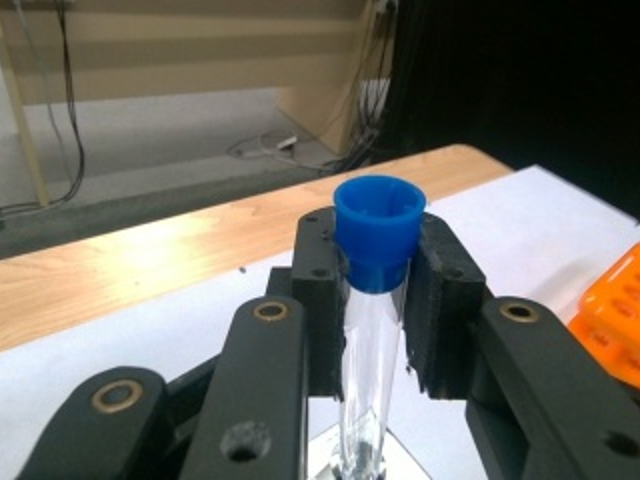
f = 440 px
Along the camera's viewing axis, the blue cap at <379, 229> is 86 mm out.
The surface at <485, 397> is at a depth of 76 mm.
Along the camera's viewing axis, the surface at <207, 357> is 249 mm out.
